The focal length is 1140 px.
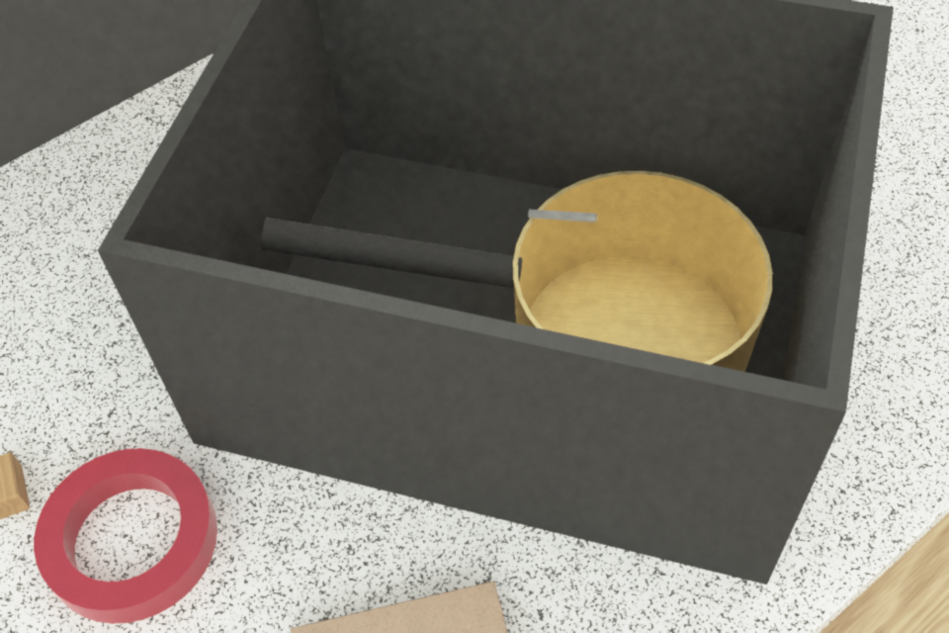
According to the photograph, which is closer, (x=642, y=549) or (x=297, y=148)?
(x=642, y=549)

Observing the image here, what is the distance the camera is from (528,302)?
84.0cm

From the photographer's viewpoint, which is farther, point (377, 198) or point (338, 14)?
point (377, 198)

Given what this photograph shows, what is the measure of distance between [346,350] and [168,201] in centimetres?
14.2

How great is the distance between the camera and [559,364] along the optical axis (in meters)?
0.587

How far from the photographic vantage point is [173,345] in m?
0.691

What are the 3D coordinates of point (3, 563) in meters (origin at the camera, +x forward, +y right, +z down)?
(0.758, -0.312, 0.163)

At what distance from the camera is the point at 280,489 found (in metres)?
0.782

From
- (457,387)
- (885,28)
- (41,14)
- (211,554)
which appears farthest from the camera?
(41,14)

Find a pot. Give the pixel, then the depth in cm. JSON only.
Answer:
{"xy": [604, 273], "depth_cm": 86.8}

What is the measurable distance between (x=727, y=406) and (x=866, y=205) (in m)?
0.144

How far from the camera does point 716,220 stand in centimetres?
80.4

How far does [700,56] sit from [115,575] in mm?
520

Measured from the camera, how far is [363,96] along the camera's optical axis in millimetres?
899

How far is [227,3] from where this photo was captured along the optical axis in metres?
1.007

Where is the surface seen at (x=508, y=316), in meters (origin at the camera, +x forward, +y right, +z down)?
(0.853, 0.025, 0.000)

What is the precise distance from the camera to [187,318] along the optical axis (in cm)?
65.9

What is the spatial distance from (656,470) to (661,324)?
0.210 m
